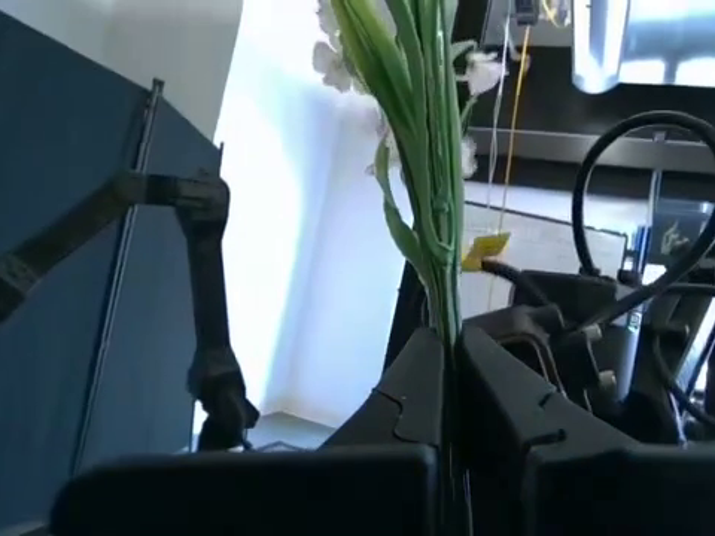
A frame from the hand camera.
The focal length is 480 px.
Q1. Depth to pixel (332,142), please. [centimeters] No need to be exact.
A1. 365 centimeters

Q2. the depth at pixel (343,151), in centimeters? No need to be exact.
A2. 362 centimeters

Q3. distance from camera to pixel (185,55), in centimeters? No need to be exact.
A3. 242 centimeters

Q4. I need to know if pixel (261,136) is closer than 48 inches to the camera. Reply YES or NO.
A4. NO

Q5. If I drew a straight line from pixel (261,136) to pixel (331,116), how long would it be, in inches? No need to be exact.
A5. 31 inches

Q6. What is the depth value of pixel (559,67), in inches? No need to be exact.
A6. 114 inches

